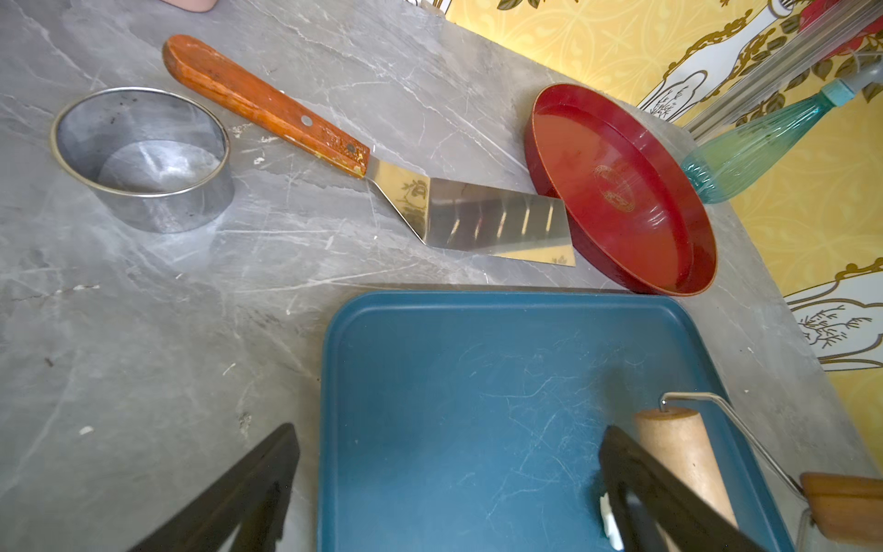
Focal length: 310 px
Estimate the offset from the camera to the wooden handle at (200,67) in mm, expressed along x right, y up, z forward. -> (-131, 101, 166)
